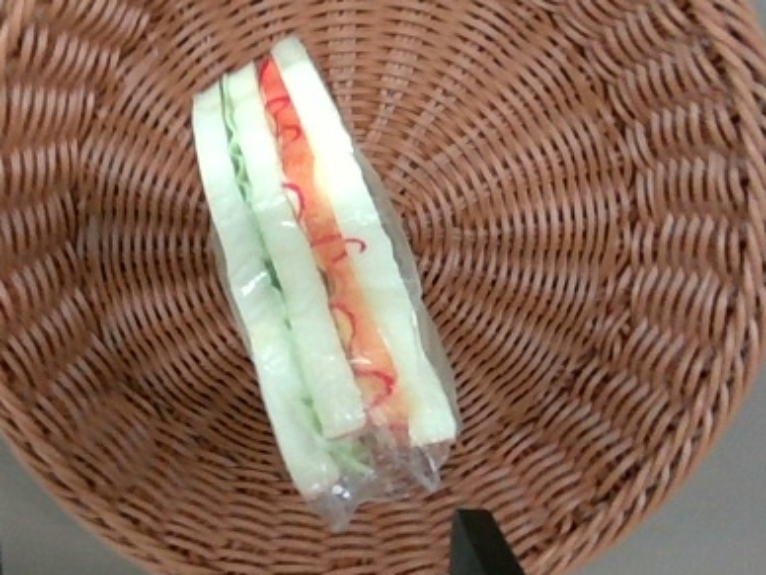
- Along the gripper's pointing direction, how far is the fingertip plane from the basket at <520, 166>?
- 141 mm
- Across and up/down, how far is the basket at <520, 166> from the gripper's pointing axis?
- 101 mm to the right / 71 mm up
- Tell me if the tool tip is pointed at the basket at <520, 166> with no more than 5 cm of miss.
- No
